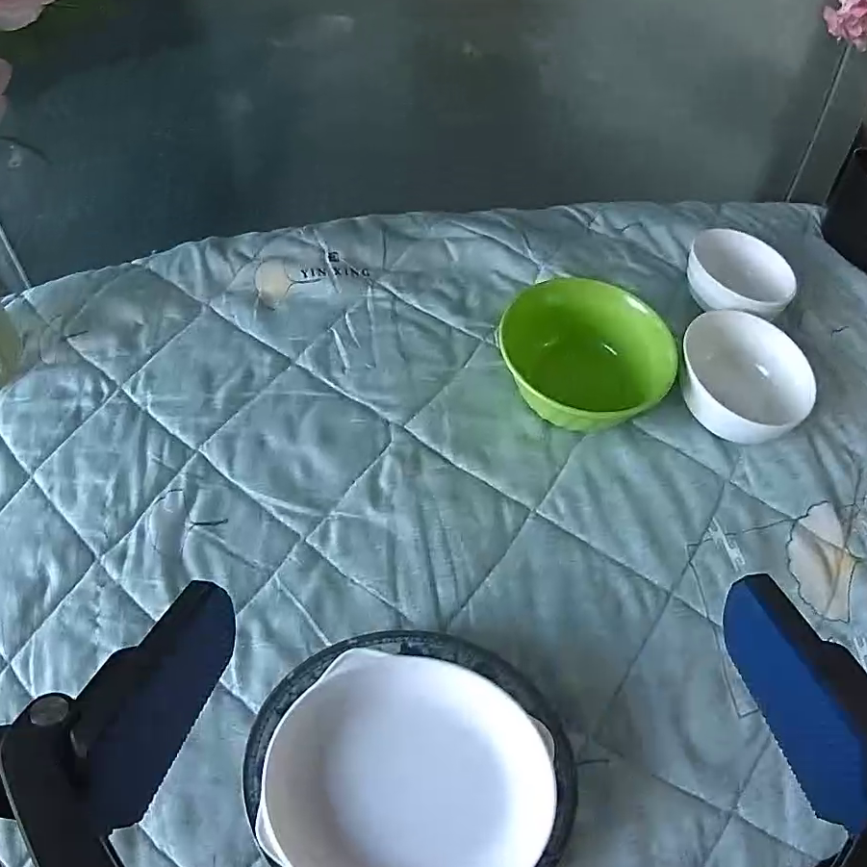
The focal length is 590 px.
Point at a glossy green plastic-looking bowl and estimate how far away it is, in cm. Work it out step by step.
Pixel: (587, 353)
Opposite edges: (516, 383), (657, 314)
Apparent size = √((657 - 516)² + (383 - 314)²) = 157 px
Real size ≈ 11.6 cm
Distance = focal length · real size / apparent size = 590 · 11.6 / 157 = 43.6 cm
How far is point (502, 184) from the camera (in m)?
0.68
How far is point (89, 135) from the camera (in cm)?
47.8
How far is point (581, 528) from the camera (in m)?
0.37
